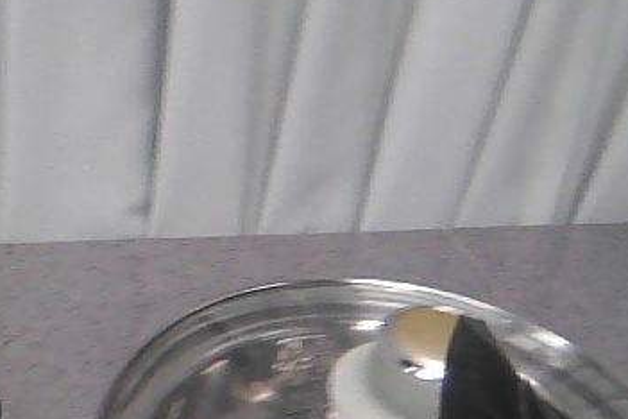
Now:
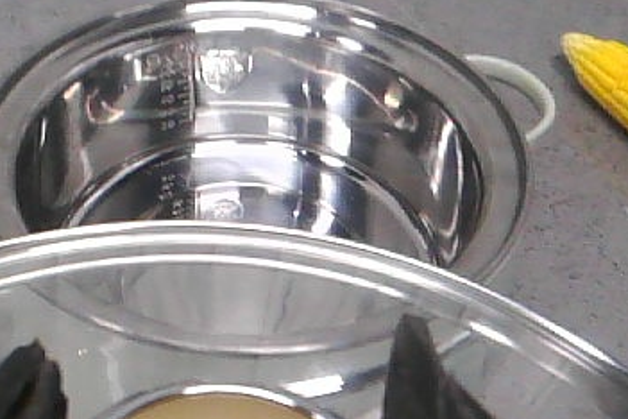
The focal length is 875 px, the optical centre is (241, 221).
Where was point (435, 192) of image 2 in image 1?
out of view
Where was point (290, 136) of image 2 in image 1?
out of view
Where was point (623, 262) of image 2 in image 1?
out of view
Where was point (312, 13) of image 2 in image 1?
hidden
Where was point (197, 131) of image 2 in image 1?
out of view
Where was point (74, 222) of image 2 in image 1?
out of view
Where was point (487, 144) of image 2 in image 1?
out of view
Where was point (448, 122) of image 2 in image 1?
out of view
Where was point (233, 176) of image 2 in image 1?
out of view
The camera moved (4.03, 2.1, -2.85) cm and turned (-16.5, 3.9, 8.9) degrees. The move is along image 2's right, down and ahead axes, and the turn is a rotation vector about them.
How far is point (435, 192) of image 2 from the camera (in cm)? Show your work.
Same point in image 1: out of view, so can't triangulate
Depth ≈ 41.0 cm
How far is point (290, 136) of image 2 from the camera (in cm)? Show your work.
Same point in image 1: out of view, so can't triangulate
Depth ≈ 47.3 cm
